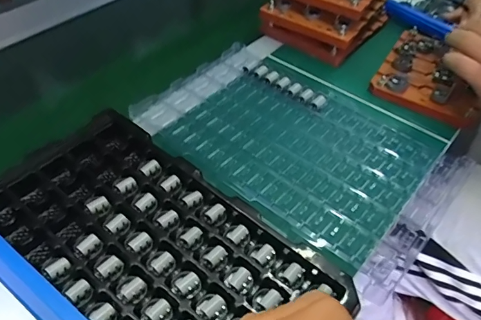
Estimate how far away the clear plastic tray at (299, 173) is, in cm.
53.4
